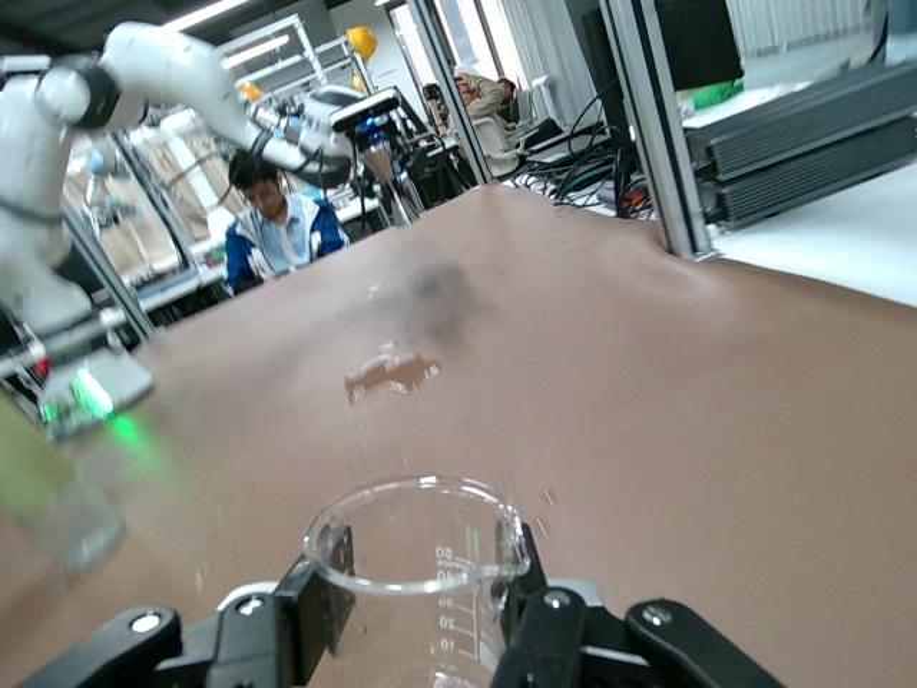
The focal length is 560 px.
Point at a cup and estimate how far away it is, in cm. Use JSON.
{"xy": [421, 591], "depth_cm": 12.1}
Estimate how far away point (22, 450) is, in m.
0.54
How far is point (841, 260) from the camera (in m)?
0.55
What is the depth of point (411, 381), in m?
0.68
